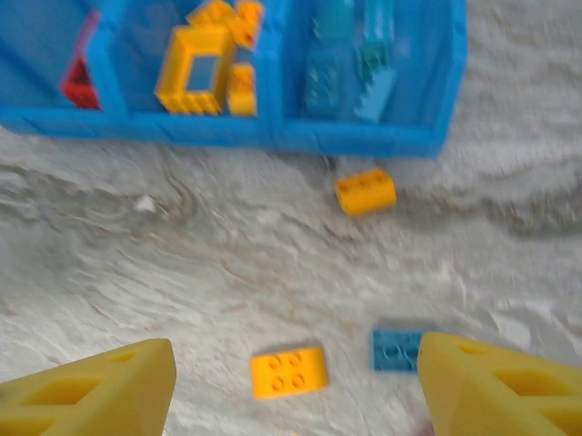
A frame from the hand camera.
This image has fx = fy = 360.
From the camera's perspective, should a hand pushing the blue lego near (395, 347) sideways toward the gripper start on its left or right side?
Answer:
right
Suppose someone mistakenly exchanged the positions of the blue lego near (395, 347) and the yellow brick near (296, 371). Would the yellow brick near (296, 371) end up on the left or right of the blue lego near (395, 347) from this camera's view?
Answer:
right
